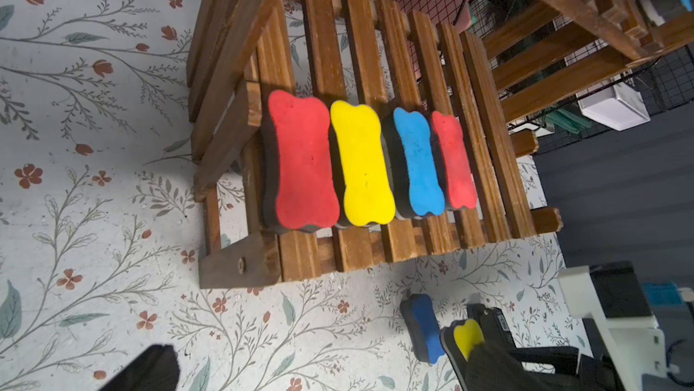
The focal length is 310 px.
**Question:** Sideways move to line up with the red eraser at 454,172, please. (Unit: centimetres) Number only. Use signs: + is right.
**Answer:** 9.7

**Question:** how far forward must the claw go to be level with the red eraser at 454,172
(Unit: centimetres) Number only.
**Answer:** 13.6

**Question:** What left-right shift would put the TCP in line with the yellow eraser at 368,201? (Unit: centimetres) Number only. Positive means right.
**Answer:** 3.0

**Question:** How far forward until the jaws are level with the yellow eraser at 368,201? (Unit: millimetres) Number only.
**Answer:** 92

